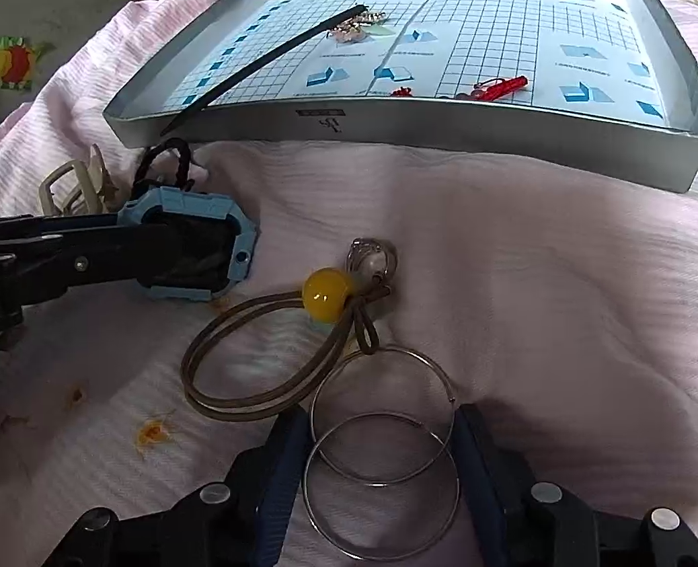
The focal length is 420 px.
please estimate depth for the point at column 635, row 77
approx. 16.9 cm

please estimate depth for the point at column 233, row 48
approx. 28.8 cm

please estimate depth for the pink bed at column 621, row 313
approx. 10.8 cm

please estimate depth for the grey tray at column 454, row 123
approx. 15.2 cm

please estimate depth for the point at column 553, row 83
approx. 17.8 cm

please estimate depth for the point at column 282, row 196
approx. 17.7 cm

